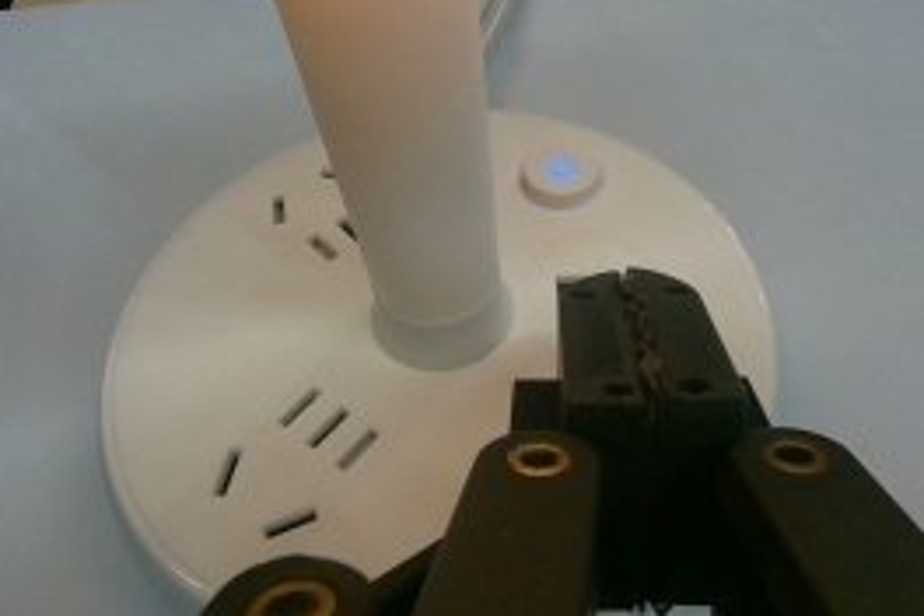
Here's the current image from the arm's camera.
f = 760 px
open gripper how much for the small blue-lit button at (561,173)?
About 1.5cm.
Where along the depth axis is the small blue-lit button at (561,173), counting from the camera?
About 15.0cm.
